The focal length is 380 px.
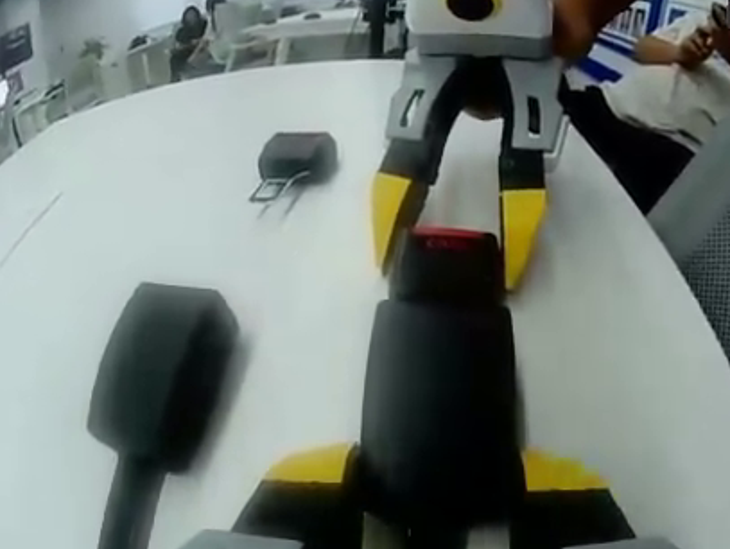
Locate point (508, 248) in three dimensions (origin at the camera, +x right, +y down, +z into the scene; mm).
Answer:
(65, -12, 165)

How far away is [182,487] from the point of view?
0.382 feet

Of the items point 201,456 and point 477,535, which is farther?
point 201,456

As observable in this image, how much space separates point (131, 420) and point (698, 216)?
33.2cm

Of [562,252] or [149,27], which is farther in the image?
[149,27]

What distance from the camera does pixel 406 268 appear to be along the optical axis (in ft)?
0.51

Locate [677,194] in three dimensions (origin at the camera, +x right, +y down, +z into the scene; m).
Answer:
(0.218, -0.059, 0.198)

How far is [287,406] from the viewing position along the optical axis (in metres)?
0.14

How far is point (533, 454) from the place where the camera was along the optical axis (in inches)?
3.61

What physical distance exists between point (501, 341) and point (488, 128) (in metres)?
0.29

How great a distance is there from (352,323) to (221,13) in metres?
2.87

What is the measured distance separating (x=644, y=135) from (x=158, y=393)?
99.4 cm

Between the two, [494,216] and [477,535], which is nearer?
[477,535]

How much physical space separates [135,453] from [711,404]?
242mm

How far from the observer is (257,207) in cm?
25.1

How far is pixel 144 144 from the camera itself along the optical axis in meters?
0.38

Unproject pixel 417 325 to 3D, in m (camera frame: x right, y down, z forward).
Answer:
(0.018, 0.017, 0.128)

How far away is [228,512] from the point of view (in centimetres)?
11.0

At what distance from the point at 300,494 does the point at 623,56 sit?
2.76 metres

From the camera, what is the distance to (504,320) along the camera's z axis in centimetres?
12.5

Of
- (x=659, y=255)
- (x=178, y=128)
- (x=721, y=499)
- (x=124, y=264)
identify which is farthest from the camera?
(x=178, y=128)

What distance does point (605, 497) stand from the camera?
0.07 m

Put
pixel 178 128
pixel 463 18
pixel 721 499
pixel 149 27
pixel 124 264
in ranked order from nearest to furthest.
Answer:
pixel 721 499, pixel 463 18, pixel 124 264, pixel 178 128, pixel 149 27
